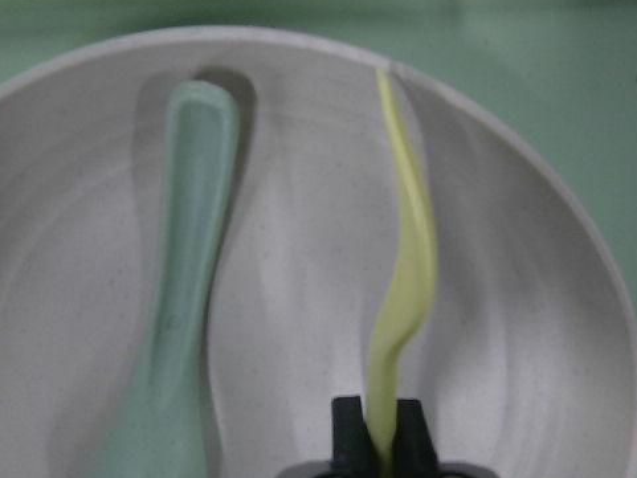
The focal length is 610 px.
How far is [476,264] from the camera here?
0.156 metres

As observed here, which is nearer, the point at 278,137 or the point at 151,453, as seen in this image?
the point at 278,137

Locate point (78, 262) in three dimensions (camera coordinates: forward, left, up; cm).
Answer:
(15.7, 6.1, -0.6)

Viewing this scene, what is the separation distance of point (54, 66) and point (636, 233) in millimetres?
151

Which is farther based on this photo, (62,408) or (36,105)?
(62,408)

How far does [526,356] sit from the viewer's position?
0.164 meters

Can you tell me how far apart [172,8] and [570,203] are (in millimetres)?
107

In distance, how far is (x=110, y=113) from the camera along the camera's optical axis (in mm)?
143

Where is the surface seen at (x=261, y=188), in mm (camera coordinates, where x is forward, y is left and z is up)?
(152, 14, 13)

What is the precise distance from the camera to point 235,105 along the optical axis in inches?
5.60

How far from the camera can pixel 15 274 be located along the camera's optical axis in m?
0.155

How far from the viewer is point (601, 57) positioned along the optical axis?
14.9 cm

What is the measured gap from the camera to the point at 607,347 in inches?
6.41

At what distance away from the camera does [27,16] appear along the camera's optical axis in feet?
0.478

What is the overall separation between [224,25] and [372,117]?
0.040 meters

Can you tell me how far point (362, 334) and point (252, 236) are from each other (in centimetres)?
3.9

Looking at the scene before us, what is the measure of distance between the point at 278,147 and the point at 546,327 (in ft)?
0.275

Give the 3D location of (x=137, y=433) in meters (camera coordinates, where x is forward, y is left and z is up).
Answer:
(0.170, 0.049, -0.053)

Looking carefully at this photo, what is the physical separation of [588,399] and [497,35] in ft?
0.326

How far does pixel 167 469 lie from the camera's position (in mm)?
172
